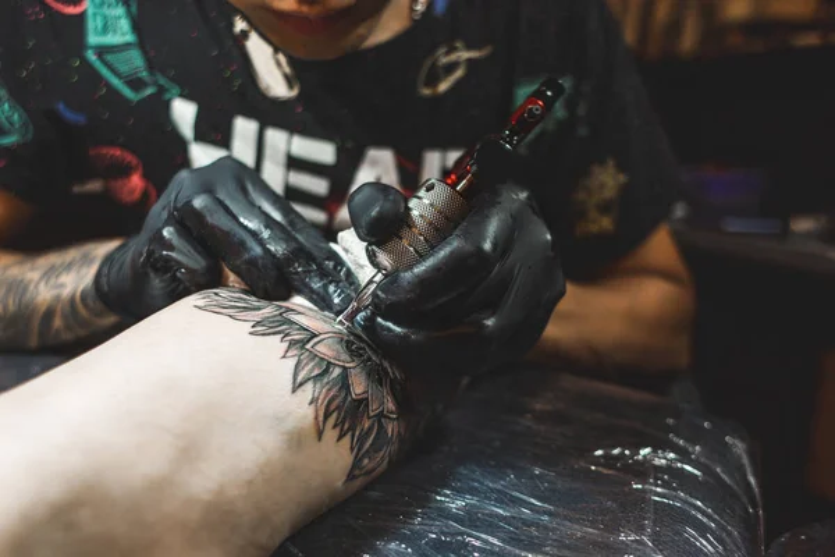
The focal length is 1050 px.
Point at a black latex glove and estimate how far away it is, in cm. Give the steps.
Location: (224, 238)
Opposite edges: (102, 263), (327, 244)
Span in pixels = sqrt((327 - 102)^2 + (263 - 244)^2) = 226 px
True span ≈ 14.0 cm
Depth = focal length * true span / span in pixels = 1050 * 14.0 / 226 = 65.0 cm
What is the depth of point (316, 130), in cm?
79.5
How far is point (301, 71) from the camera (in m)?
0.769
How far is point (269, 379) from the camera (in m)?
0.564
